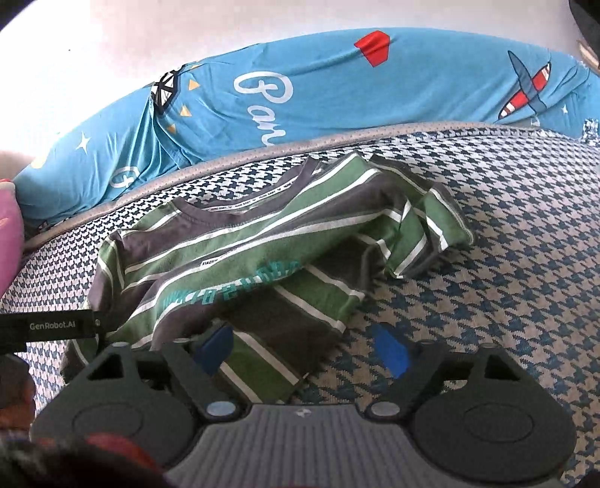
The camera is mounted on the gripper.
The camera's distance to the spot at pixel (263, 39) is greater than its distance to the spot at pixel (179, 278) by 0.13m.
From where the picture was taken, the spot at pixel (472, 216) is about 0.25m away.
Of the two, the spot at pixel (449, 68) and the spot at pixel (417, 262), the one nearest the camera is the spot at pixel (417, 262).
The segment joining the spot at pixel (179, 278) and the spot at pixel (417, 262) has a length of 0.20m.
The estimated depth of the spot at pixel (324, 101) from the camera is 0.36m.
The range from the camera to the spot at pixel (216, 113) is 0.36m.
